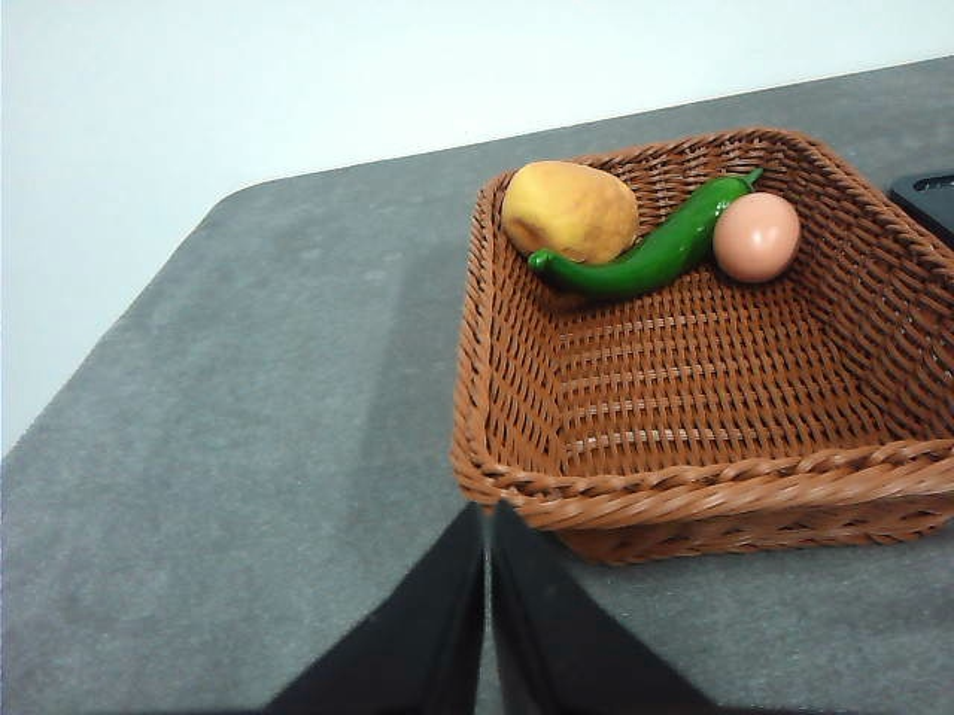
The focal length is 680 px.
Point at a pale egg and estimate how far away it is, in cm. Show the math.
Position in the image: (756, 237)
Edge pixels: (749, 282), (764, 192)
Apparent span = √((764 - 749)² + (282 - 192)²) = 91 px
Real span ≈ 4.9 cm
Depth = focal length × real span / apparent span = 680 × 4.9 / 91 = 36.6 cm
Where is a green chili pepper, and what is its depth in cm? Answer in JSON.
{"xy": [656, 248], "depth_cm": 37.1}
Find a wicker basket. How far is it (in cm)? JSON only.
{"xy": [701, 483], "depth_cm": 19.2}
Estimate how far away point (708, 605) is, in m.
0.229
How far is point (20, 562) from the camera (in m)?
0.302
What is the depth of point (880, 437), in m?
0.265
